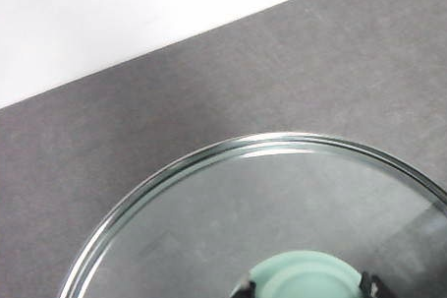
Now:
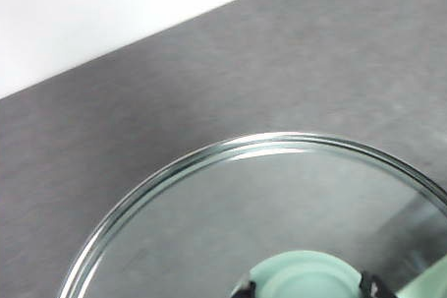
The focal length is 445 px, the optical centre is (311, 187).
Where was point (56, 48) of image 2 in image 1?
[129, 35]
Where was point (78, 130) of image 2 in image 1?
[146, 117]
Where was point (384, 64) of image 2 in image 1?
[445, 67]
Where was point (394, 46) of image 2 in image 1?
out of view
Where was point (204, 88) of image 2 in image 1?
[268, 82]
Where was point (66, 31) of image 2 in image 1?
[141, 19]
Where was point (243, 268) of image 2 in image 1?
hidden
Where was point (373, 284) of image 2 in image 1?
on the gripper
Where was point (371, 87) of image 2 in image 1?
[432, 88]
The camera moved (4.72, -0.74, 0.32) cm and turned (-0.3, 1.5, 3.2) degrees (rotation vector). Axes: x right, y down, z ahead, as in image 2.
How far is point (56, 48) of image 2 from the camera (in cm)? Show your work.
In image 1: (129, 35)
Lens distortion: small
Corrected for the turn = (129, 35) rotated by (0.3, -1.5, -3.2) degrees = (106, 42)
Disparity in x = 106 − 56 = 50 px
Pixels from centre = 106 − 311 = -205 px
Depth = (focal length × move right − pixels from centre × move ahead) ÷ disparity = (445 × 4.72 − (-205) × 0.32) ÷ 50 = (2100.4 − (-65.6)) ÷ 50 = 2166 ÷ 50 = 43.3 cm
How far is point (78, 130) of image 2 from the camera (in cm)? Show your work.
In image 1: (146, 117)
Lens distortion: small
Corrected for the turn = (146, 117) rotated by (0.3, -1.5, -3.2) degrees = (129, 124)
Disparity in x = 129 − 78 = 51 px
Pixels from centre = 129 − 311 = -182 px
Depth = (focal length × move right − pixels from centre × move ahead) ÷ disparity = (445 × 4.72 − (-182) × 0.32) ÷ 51 = (2100.4 − (-58.24)) ÷ 51 = 2158.64 ÷ 51 = 42.3 cm
